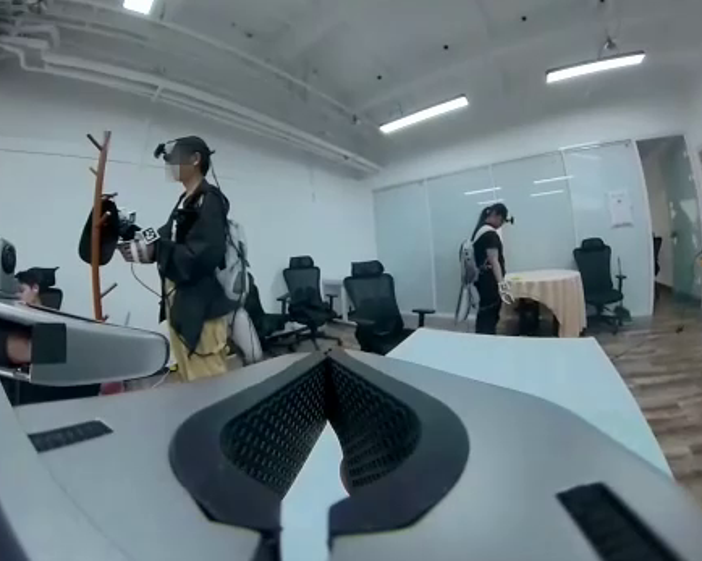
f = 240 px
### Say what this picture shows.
A gripper's wide-angle camera looks out over a white-walled room where two people wearing headgear and backpacks stand among office chairs and tables.

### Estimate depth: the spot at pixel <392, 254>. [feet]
13.4ft

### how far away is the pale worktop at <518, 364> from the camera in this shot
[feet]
2.5ft

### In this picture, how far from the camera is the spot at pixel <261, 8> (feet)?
4.3ft

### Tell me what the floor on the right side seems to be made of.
It seems to be wood or wood-look planks.

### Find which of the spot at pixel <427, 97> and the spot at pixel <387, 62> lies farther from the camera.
the spot at pixel <427, 97>

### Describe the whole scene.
A grey and black gripper fills the foreground, with a pale tabletop just beyond it. On the left, a person in a dark jacket and yellowish bottoms stands by a brown coat stand, while another person in black stands by a round table with a cloth over it. Black office chairs are spread around the white room, which has frosted panels along the back and strip lights on the ceiling.

